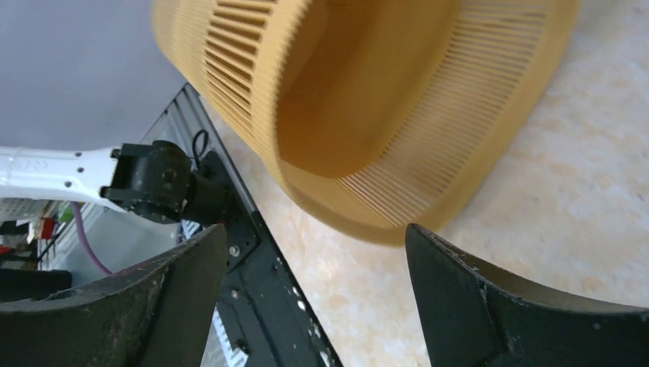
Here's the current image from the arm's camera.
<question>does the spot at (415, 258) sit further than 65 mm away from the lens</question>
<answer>yep</answer>
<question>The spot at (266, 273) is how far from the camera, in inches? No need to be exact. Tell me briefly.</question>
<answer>The depth of the spot at (266, 273) is 16 in.</answer>
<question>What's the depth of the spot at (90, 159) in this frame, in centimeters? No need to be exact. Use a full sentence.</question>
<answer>Seen from the camera, the spot at (90, 159) lies at a depth of 37 cm.</answer>
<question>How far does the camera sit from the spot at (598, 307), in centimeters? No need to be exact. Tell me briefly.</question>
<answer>The depth of the spot at (598, 307) is 7 cm.</answer>
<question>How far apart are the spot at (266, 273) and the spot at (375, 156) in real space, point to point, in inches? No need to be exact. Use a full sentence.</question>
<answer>A straight line from the spot at (266, 273) to the spot at (375, 156) would be 8 in long.</answer>
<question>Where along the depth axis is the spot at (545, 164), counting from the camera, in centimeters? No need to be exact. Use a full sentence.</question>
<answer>The distance from the camera to the spot at (545, 164) is 27 cm.</answer>
